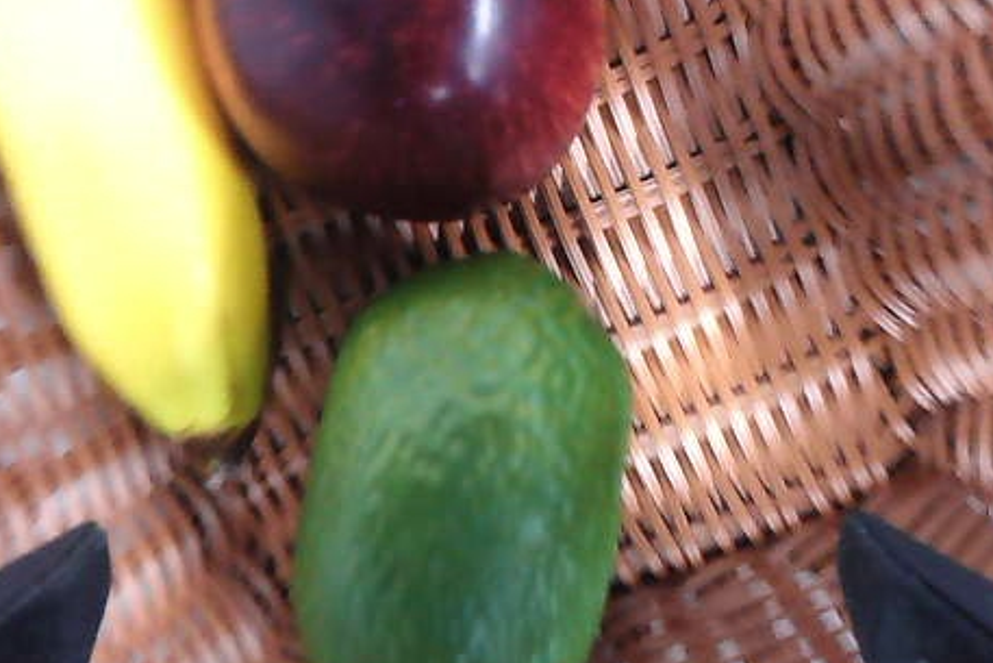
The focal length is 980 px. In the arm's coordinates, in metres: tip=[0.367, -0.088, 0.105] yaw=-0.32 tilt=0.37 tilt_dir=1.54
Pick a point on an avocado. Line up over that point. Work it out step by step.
Avocado: pixel (463, 505)
Going straight down, the gripper lands at: (499, 514)
Gap right in the image ≈ -0.005 m
Gap up in the image ≈ 0.002 m
Image right, in the arm's axes = (cos(yaw), sin(yaw)) = (cos(-0.32), sin(-0.32)) = (0.949, -0.315)
Image up, in the arm's axes = (-sin(yaw), cos(yaw)) = (0.315, 0.949)
Move = gap right × image right + gap up × image up = -0.005 × (0.949, -0.315) + 0.002 × (0.315, 0.949) = (-0.004, 0.003) m
New position = tip + move = (0.367, -0.088) + (-0.004, 0.003) = (0.363, -0.085) m
Length of the move = √((-0.004)² + 0.003²) = 0.005 m
Lined up already (within 0.02 m)? 0.005 < 0.02, so yes
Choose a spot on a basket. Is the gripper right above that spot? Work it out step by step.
Basket: pixel (789, 220)
Going straight down, the gripper lands at: (499, 514)
Gap right in the image ≈ 0.051 m
Gap up in the image ≈ 0.045 m
Image right, in the arm's axes = (cos(yaw), sin(yaw)) = (cos(-0.32), sin(-0.32)) = (0.949, -0.315)
Image up, in the arm's axes = (-sin(yaw), cos(yaw)) = (0.315, 0.949)
Move = gap right × image right + gap up × image up = 0.051 × (0.949, -0.315) + 0.045 × (0.315, 0.949) = (0.063, 0.027) m
New position = tip + move = (0.367, -0.088) + (0.063, 0.027) = (0.430, -0.061) m
Length of the move = √(0.063² + 0.027²) = 0.069 m
Lined up (within 0.02 m)? 0.069 ≥ 0.02, so no
